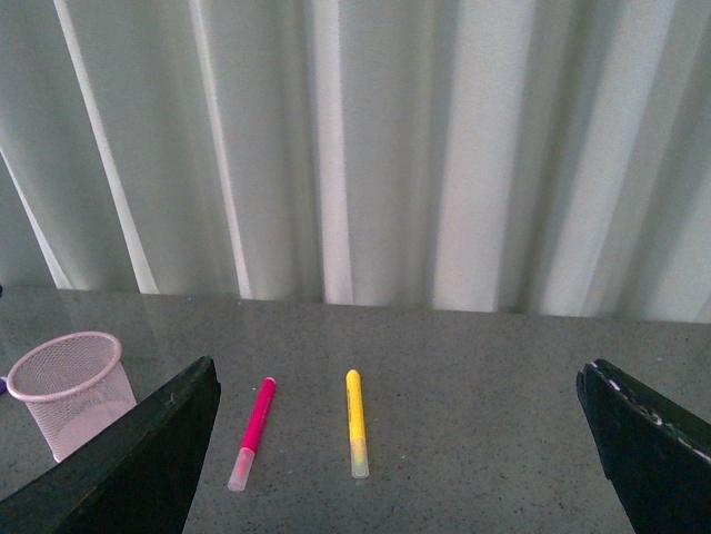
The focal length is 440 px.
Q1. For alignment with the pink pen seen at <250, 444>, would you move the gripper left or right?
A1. left

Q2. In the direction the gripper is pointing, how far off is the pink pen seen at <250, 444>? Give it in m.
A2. approx. 0.208 meters

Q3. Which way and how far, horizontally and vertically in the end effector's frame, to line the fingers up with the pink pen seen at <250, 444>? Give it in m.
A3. left by 0.110 meters; down by 0.285 meters

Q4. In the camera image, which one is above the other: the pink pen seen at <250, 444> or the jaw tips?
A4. the jaw tips

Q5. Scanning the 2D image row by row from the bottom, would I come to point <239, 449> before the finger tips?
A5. yes

